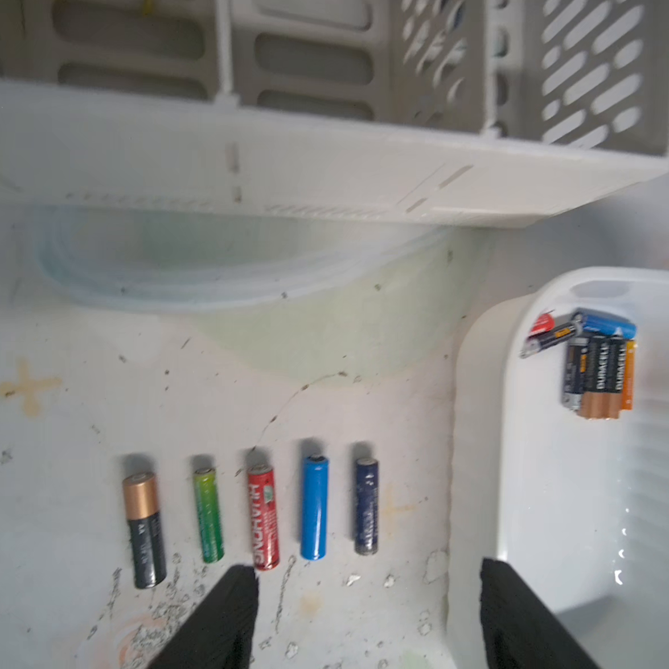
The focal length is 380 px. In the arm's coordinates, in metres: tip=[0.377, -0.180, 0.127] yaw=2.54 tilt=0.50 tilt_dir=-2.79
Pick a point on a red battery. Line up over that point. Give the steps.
Red battery: pixel (260, 475)
Spot straight below the gripper: (304, 433)
Error right in the image ≈ -0.024 m
Error up in the image ≈ -0.014 m
Image right, in the arm's axes = (cos(yaw), sin(yaw)) = (cos(2.54), sin(2.54)) = (-0.824, 0.566)
Image up, in the arm's axes = (-sin(yaw), cos(yaw)) = (-0.566, -0.824)
Move = error right × image right + error up × image up = -0.024 × (-0.824, 0.566) + (-0.014) × (-0.566, -0.824) = (0.028, -0.002) m
Goal = tip + move = (0.377, -0.180) + (0.028, -0.002) = (0.405, -0.182) m
Length of the move = √(0.028² + (-0.002)²) = 0.028 m
Lined up before moving (within 0.02 m)? 0.028 ≥ 0.02, so no
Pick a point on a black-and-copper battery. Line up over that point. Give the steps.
Black-and-copper battery: pixel (138, 487)
Spot straight below the gripper: (304, 433)
Error right in the image ≈ -0.077 m
Error up in the image ≈ -0.014 m
Image right, in the arm's axes = (cos(yaw), sin(yaw)) = (cos(2.54), sin(2.54)) = (-0.824, 0.566)
Image up, in the arm's axes = (-sin(yaw), cos(yaw)) = (-0.566, -0.824)
Move = error right × image right + error up × image up = -0.077 × (-0.824, 0.566) + (-0.014) × (-0.566, -0.824) = (0.071, -0.032) m
Goal = tip + move = (0.377, -0.180) + (0.071, -0.032) = (0.448, -0.212) m
Length of the move = √(0.071² + (-0.032)²) = 0.078 m
Lined up before moving (within 0.02 m)? 0.078 ≥ 0.02, so no
